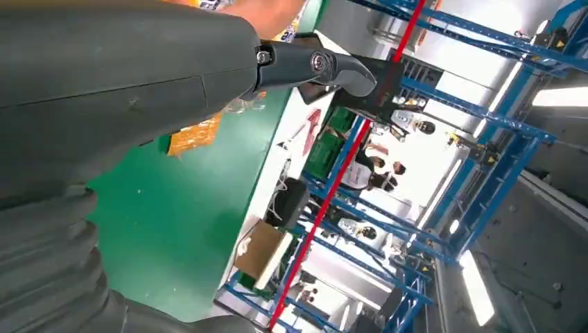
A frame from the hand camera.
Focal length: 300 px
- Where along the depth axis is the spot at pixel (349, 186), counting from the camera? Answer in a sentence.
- The spot at pixel (349, 186) appears at a camera distance of 10.3ft.
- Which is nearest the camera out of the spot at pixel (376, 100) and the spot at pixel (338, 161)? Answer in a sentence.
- Measured from the camera, the closer of the spot at pixel (376, 100) and the spot at pixel (338, 161) is the spot at pixel (376, 100).
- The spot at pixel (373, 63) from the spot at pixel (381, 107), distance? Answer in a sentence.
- A string stretched from the spot at pixel (373, 63) to the spot at pixel (381, 107) would measure 0.9ft.
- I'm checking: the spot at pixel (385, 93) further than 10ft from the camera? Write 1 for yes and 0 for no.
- 0
